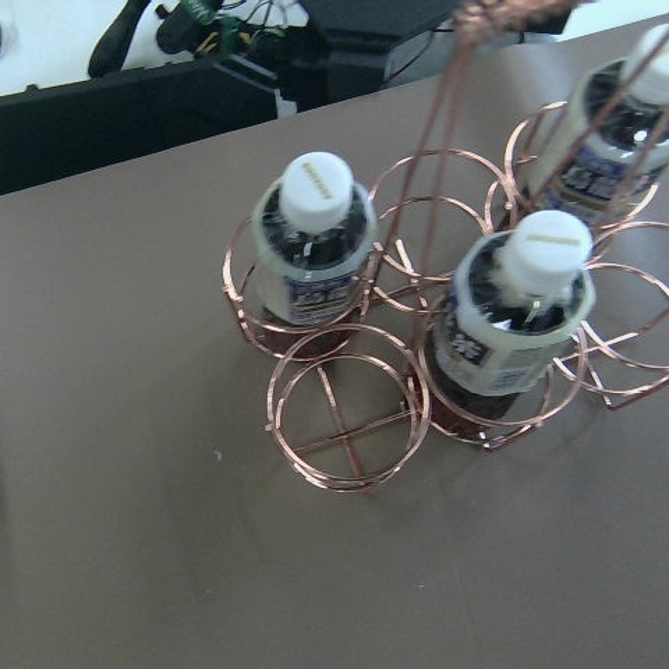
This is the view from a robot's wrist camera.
Width of the bottle @ <520, 293> please. [inches] No need to be exact. Leave out the unit.
Answer:
2
Depth to the bottle @ <520, 293>, please. [inches] No need to be exact. Leave out the unit.
Answer:
11
